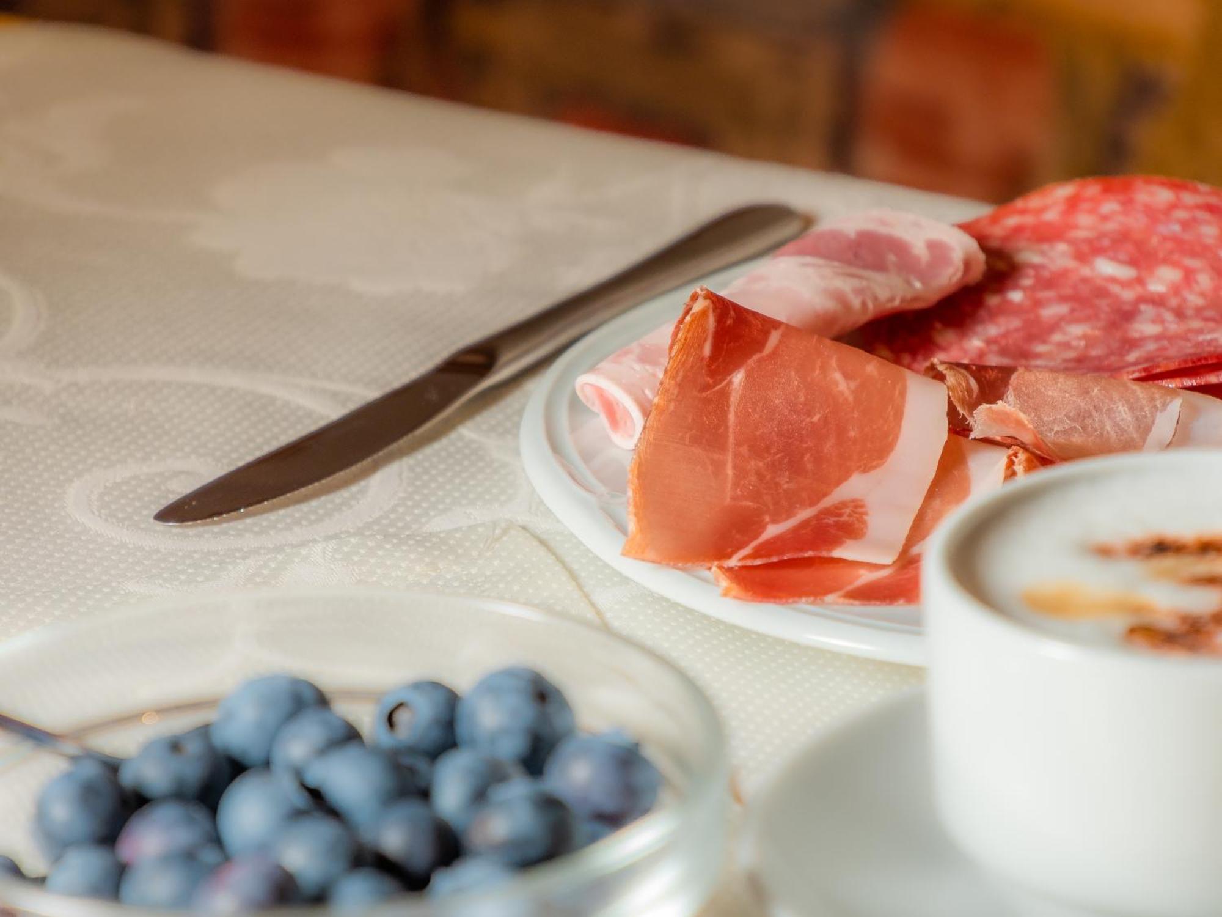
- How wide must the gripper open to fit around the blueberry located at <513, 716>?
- 1.7 centimetres.
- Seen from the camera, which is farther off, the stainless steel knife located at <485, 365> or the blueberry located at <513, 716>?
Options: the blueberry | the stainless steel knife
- the stainless steel knife
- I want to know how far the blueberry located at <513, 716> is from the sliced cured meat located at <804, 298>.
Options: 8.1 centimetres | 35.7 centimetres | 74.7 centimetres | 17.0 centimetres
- 17.0 centimetres
